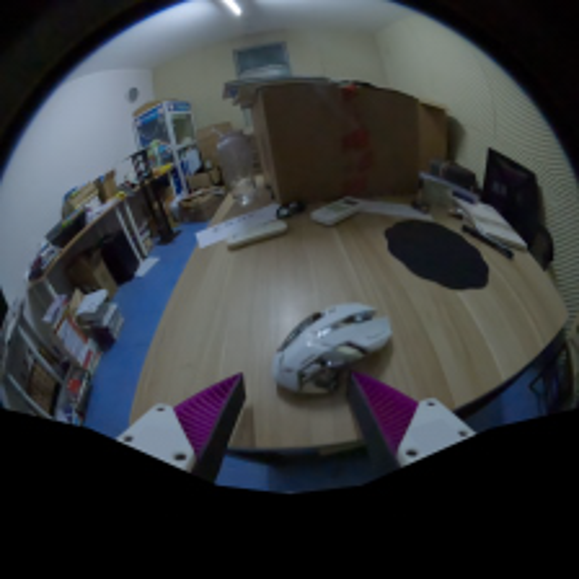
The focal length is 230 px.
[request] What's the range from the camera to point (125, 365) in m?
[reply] 1.053 metres.
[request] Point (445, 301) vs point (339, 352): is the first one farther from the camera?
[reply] Yep.
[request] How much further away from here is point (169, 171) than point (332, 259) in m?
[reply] 2.122 metres.
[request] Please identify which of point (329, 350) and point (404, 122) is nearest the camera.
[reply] Point (329, 350).
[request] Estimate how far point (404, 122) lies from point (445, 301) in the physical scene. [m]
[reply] 0.474 metres.
